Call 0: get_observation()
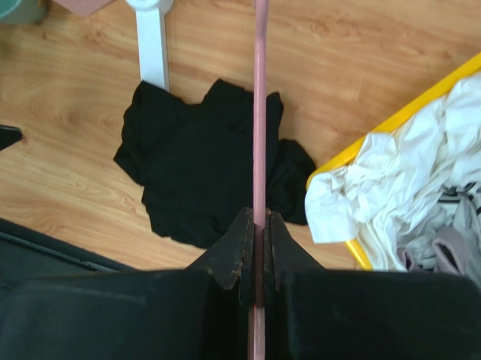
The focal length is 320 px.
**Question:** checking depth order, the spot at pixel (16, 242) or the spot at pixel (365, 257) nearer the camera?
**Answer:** the spot at pixel (365, 257)

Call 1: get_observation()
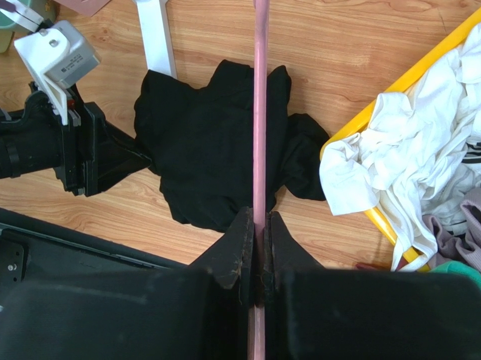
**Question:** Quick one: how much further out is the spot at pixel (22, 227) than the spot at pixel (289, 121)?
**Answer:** 13.9 centimetres

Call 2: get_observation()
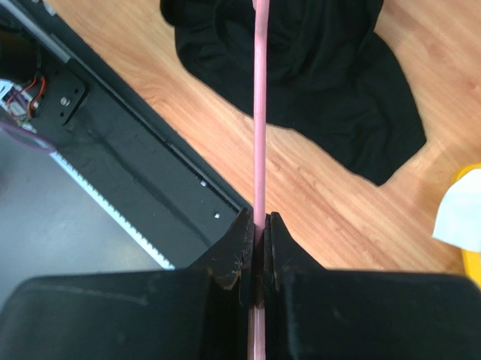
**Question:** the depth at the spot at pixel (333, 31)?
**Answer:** 31.7 centimetres

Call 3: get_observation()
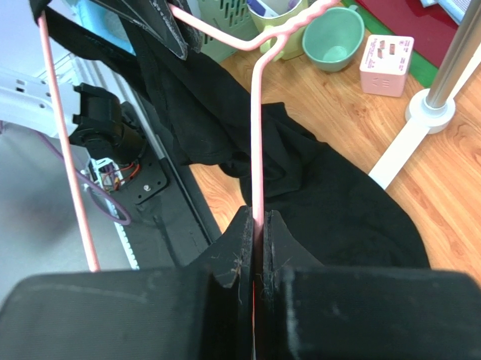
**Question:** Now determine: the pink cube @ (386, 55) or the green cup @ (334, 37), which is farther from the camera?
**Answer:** the green cup

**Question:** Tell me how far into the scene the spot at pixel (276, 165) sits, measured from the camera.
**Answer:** 43.2 centimetres

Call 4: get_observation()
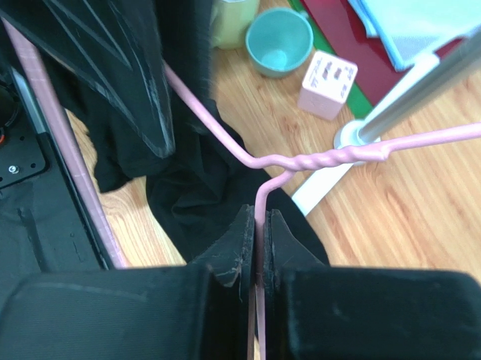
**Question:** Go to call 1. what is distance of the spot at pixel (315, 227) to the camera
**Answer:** 38.5 centimetres

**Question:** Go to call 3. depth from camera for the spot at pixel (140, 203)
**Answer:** 54.7 centimetres

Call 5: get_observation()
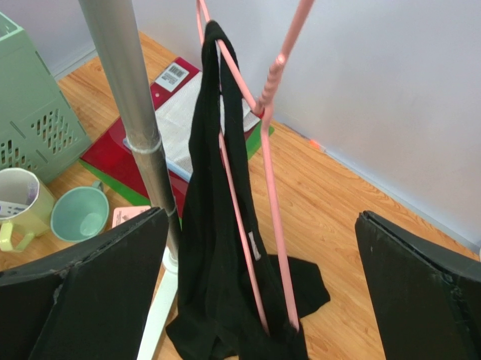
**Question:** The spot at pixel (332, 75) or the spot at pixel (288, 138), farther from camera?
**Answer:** the spot at pixel (288, 138)

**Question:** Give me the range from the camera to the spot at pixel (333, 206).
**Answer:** 63.6 centimetres

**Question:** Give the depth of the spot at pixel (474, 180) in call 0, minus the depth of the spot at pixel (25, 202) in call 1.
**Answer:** -23.1 centimetres

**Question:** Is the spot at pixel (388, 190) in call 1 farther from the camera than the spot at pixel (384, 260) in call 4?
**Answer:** no

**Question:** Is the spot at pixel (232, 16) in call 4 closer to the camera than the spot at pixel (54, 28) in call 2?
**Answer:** yes

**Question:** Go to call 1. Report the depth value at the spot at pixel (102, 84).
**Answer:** 44.9 centimetres

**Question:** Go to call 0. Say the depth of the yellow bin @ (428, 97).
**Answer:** 30.3 centimetres

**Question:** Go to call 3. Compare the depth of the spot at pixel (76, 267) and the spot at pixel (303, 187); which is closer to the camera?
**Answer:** the spot at pixel (303, 187)

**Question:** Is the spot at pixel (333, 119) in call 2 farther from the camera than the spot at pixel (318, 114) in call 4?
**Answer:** no

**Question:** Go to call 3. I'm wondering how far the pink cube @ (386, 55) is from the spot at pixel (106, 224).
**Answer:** 50.9 centimetres

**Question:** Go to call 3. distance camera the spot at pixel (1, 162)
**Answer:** 69.3 centimetres

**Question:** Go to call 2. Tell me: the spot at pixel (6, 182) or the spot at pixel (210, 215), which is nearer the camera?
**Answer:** the spot at pixel (210, 215)

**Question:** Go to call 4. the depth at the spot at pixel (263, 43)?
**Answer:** 46.0 centimetres

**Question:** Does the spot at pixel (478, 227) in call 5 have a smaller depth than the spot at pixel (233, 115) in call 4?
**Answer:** no

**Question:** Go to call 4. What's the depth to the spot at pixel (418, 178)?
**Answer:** 44.4 centimetres

